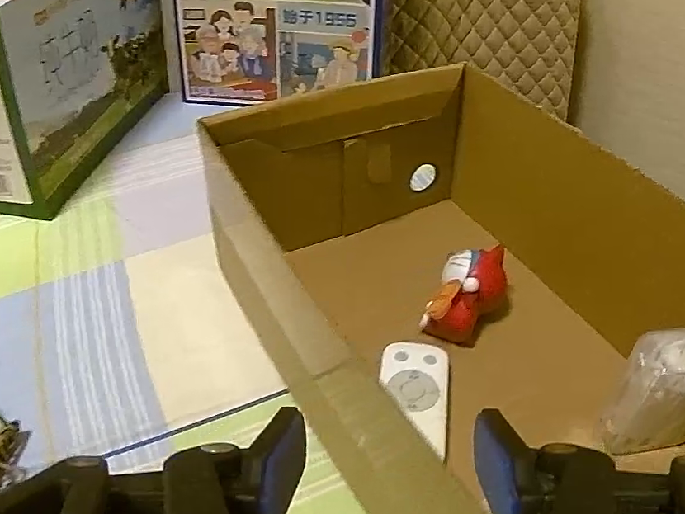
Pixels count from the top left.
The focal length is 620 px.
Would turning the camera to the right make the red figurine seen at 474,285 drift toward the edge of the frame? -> no
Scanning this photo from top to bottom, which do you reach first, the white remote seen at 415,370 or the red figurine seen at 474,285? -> the red figurine
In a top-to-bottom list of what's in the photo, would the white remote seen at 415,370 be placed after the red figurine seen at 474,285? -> yes
